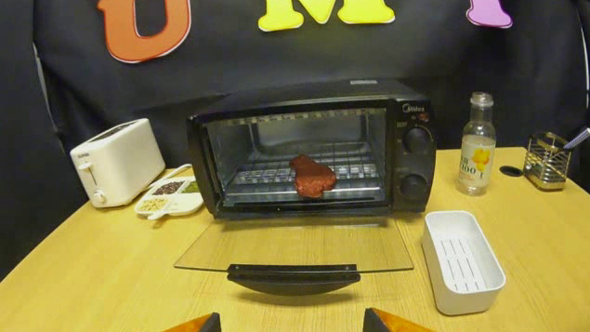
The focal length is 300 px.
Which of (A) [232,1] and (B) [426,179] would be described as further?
(A) [232,1]

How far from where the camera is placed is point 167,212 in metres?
0.491

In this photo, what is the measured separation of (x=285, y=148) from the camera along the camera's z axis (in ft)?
2.037

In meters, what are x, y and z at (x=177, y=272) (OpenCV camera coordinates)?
(-0.159, 0.159, 0.350)

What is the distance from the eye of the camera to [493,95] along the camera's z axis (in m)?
0.649

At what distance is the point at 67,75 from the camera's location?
0.656 m

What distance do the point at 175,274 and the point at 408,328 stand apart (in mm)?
328

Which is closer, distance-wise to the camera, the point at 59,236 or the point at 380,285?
the point at 380,285

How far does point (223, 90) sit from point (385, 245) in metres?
0.593

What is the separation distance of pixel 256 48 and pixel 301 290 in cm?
65.4

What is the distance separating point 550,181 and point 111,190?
0.863 m

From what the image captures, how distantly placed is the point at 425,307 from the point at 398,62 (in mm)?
649

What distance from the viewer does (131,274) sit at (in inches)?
13.67

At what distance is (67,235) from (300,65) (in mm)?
699

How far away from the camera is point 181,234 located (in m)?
0.441

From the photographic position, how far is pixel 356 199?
1.369 ft

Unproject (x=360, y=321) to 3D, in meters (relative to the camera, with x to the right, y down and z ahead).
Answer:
(0.066, 0.172, 0.251)

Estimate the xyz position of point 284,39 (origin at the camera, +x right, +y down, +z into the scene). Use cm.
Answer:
(-2.5, -36.5, 69.1)

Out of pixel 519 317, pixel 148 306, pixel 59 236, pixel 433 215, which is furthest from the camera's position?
pixel 59 236

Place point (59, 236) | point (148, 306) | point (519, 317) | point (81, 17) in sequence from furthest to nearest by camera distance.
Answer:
point (81, 17) → point (59, 236) → point (148, 306) → point (519, 317)

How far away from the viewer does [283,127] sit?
627mm

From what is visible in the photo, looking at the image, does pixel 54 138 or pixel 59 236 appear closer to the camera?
pixel 59 236

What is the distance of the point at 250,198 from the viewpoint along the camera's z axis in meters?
0.447
